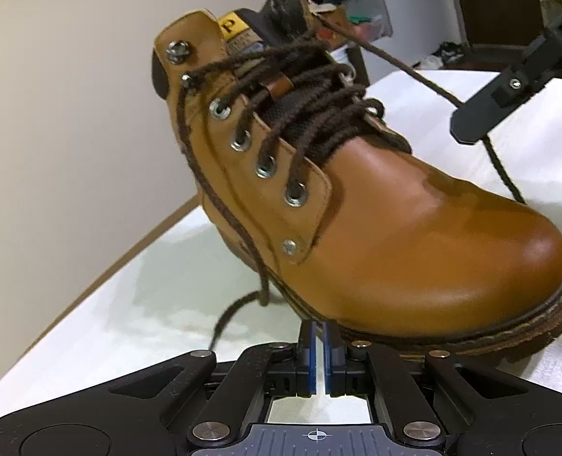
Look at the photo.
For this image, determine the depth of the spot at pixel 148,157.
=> Approximately 1.85 m.
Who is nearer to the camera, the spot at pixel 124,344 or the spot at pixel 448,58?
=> The spot at pixel 124,344.
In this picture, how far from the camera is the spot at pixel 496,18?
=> Approximately 2.73 m.
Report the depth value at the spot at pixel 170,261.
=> Approximately 0.38 m.
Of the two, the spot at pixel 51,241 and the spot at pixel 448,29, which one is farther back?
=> The spot at pixel 448,29.
